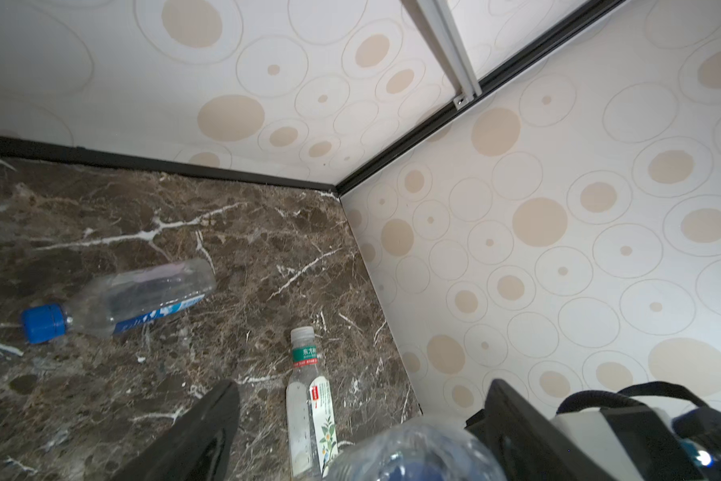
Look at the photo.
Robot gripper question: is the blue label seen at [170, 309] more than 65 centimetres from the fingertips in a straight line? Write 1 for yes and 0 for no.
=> 0
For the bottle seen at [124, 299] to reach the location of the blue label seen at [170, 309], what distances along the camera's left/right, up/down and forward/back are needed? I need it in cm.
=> Right 2.2 centimetres, down 1.8 centimetres, forward 3.6 centimetres.
